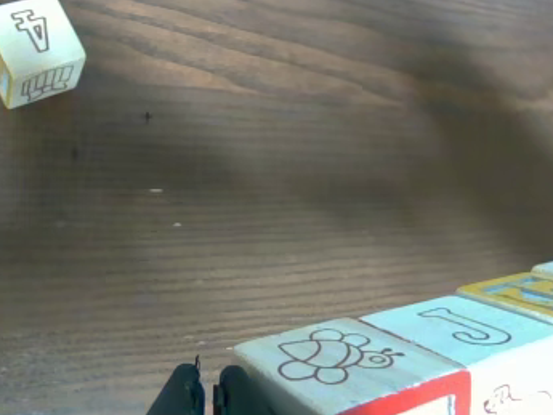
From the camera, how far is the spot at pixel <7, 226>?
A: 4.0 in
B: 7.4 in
B
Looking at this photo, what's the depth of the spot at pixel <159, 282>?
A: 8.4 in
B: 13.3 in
A
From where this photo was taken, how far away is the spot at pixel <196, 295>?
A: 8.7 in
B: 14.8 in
A
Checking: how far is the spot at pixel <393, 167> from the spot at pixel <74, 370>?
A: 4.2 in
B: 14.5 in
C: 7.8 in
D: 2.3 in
C
